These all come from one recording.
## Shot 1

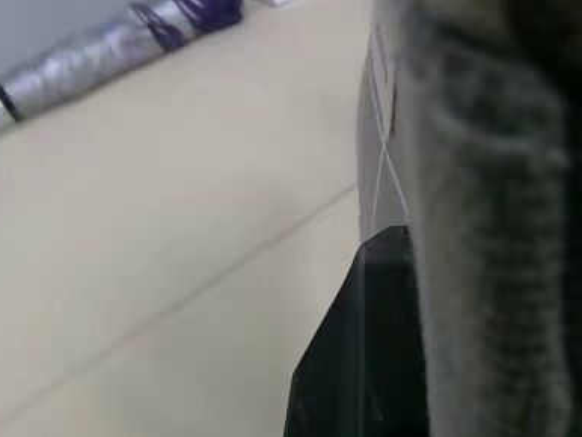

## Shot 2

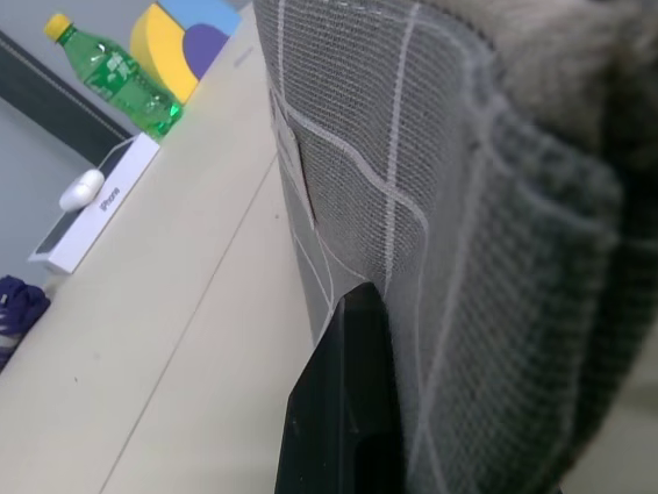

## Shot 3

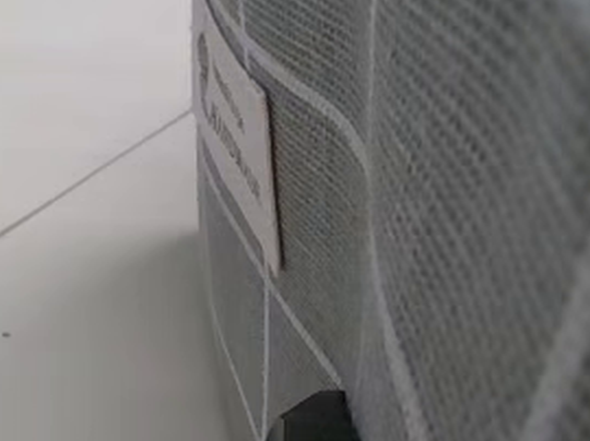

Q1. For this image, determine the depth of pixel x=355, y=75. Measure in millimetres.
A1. 77

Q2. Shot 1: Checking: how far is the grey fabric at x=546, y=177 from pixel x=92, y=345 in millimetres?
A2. 224

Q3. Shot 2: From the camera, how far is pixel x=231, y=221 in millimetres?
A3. 286

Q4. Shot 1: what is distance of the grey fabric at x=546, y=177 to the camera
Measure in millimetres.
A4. 50

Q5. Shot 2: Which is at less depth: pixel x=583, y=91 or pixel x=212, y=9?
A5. pixel x=583, y=91

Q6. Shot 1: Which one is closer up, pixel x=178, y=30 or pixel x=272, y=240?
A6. pixel x=272, y=240

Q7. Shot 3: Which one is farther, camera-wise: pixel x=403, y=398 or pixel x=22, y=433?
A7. pixel x=22, y=433

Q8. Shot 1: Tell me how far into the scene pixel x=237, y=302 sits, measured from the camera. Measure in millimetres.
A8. 234

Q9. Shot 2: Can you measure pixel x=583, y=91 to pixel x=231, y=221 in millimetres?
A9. 258

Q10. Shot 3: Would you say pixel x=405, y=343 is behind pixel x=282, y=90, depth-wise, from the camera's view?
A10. Nope.

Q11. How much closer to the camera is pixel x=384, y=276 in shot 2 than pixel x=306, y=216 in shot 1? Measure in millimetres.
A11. 183

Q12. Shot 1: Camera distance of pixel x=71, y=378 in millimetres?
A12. 231

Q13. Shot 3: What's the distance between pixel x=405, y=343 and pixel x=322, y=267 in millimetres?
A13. 34

